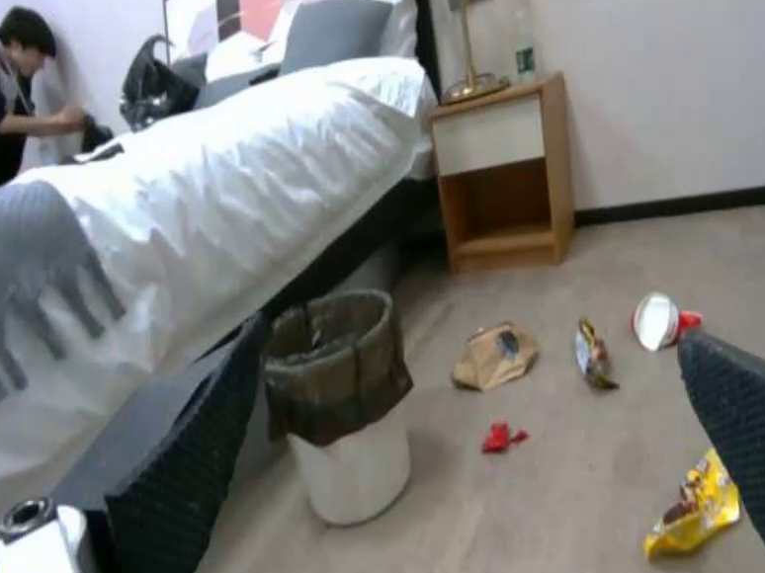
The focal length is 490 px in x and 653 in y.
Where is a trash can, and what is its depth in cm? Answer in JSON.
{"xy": [337, 376], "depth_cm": 75.3}
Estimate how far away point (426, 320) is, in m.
1.500
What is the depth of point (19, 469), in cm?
64.1
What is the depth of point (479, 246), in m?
1.727
